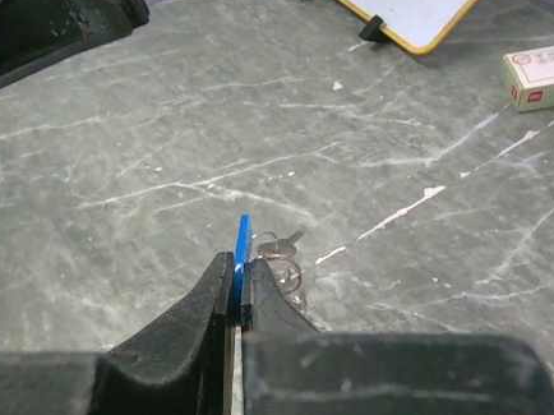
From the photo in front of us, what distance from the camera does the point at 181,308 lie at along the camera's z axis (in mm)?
99

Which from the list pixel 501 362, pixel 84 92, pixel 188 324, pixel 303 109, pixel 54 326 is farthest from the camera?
pixel 84 92

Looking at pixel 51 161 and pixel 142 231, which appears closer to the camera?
pixel 142 231

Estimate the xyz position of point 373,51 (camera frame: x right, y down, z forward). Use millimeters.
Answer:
(115, -186, 601)

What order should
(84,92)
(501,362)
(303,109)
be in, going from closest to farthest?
1. (501,362)
2. (303,109)
3. (84,92)

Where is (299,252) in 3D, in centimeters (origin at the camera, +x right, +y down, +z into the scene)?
(2.0, 4.0, 45.2)

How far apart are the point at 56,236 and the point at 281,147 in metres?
0.247

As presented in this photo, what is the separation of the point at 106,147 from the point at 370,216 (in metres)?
0.309

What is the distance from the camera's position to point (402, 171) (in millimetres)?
489

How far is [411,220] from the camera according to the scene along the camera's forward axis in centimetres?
45.6

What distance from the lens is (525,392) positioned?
3.3 centimetres

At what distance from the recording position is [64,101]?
630 mm

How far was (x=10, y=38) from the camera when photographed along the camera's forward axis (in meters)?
0.164

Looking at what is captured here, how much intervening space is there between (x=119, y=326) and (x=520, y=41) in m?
0.528

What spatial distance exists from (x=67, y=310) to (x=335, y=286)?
0.793 ft

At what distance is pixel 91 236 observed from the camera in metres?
0.495

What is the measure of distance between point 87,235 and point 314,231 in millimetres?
226

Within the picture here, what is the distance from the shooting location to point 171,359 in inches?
2.87

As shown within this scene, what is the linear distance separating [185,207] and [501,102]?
342mm

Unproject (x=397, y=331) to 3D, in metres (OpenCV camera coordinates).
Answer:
(0.095, 0.097, 0.397)

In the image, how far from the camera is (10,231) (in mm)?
513

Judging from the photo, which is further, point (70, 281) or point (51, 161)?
point (51, 161)

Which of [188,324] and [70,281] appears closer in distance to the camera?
[188,324]
